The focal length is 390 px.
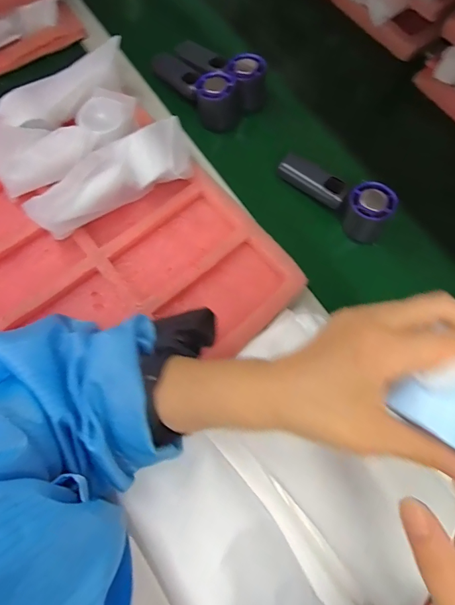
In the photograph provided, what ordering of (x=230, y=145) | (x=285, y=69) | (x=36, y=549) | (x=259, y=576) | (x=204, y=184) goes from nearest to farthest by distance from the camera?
1. (x=36, y=549)
2. (x=259, y=576)
3. (x=204, y=184)
4. (x=230, y=145)
5. (x=285, y=69)

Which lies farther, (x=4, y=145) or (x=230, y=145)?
(x=230, y=145)

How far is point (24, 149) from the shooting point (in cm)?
42.1

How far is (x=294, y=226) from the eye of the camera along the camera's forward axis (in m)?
0.554

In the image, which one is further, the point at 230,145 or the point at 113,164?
the point at 230,145

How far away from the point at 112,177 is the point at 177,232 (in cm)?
9.7

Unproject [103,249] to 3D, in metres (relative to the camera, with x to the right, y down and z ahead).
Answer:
(-0.141, -0.064, 0.435)

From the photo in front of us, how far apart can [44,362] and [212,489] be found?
0.198 metres

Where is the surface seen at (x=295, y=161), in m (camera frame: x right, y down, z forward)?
(0.089, -0.189, 0.486)

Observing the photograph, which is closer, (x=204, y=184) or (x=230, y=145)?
(x=204, y=184)

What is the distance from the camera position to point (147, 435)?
30.0cm

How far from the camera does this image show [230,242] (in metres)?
0.445

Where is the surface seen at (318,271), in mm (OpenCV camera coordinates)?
(132, -50, 563)

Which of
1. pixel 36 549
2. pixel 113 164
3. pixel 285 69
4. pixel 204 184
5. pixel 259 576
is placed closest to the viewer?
pixel 36 549

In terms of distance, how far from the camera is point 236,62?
0.490 metres

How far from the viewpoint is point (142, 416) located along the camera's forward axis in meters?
0.296

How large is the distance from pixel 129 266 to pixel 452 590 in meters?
0.380

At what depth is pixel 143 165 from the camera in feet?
1.388

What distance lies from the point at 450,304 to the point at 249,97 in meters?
0.421

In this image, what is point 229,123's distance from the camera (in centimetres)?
51.8

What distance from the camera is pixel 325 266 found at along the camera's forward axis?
1.834ft

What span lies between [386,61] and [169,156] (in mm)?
538

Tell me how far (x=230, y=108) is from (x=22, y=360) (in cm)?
40.1
